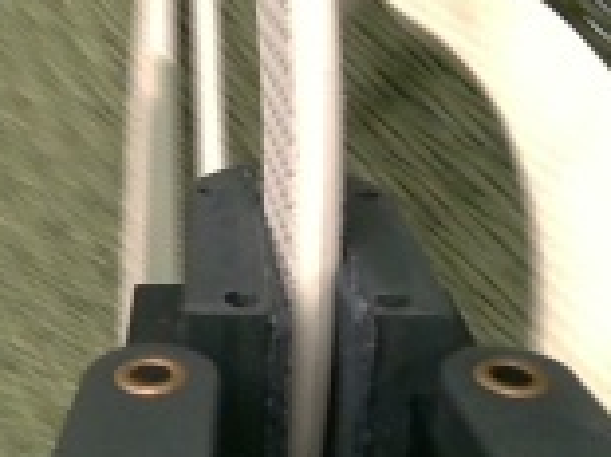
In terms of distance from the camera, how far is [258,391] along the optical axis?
0.264 ft

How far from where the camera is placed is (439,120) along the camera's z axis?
236 millimetres

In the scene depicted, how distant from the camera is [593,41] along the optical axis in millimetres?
230

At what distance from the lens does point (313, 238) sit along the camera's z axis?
0.09m

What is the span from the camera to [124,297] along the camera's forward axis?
0.759ft

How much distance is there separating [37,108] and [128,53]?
35mm

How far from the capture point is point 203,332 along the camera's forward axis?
0.259 ft

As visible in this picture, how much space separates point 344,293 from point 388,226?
0.01 meters

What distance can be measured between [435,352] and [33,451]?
0.560 feet

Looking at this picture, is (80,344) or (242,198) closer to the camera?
(242,198)

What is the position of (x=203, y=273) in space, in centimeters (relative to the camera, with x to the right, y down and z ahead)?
(-1.1, 0.5, 8.6)

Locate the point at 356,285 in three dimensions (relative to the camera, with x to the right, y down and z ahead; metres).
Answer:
(0.005, 0.006, 0.086)

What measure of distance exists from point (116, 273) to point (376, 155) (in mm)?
80

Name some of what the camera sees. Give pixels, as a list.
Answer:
- white hanger (301, 96)

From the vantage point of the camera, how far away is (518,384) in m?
0.08

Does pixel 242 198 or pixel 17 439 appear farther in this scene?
pixel 17 439

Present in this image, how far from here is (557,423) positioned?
6.8 centimetres
